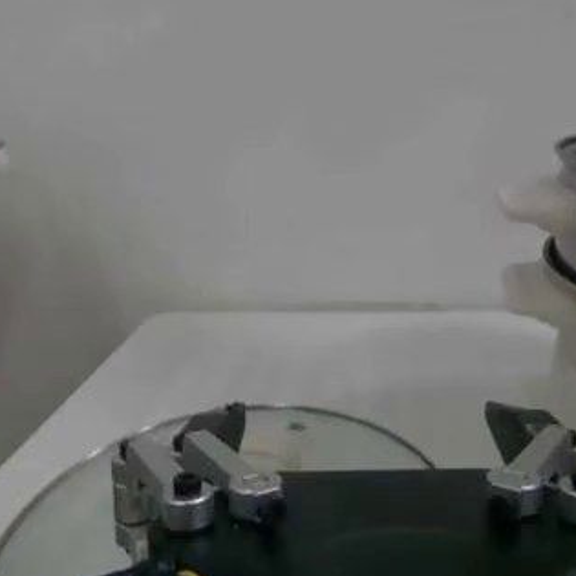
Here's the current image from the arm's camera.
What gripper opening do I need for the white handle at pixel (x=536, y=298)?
About 2.8 cm.

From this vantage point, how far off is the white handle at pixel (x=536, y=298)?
About 36.8 cm.

